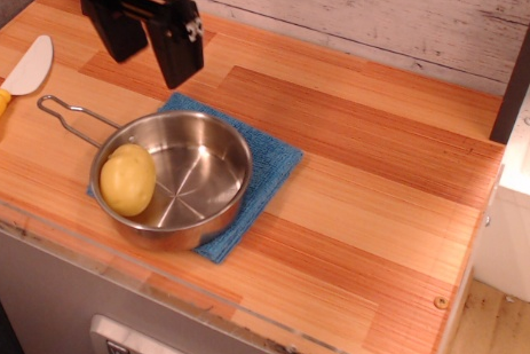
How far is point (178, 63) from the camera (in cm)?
40.2
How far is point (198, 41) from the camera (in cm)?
40.9
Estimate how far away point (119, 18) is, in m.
0.443
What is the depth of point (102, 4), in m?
0.430
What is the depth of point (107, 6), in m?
0.433
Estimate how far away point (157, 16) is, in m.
0.383
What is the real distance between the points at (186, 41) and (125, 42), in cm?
6.2
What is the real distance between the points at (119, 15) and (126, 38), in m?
0.017
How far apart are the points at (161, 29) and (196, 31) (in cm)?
1.9
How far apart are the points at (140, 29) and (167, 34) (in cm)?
7.9
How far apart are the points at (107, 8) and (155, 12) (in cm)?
5.3
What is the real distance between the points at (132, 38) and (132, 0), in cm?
5.1
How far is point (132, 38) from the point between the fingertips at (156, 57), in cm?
2.7
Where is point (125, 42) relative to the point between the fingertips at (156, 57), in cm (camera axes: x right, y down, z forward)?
-2.1, -1.1, 1.3
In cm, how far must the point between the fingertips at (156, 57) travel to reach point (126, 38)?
2.8
